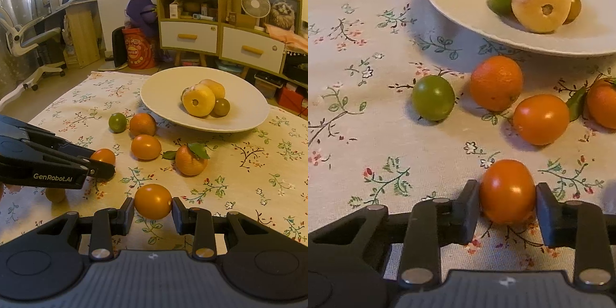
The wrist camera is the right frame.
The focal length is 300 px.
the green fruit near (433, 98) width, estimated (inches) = 1.2
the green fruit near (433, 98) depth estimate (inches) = 7.3
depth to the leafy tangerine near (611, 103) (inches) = 8.0
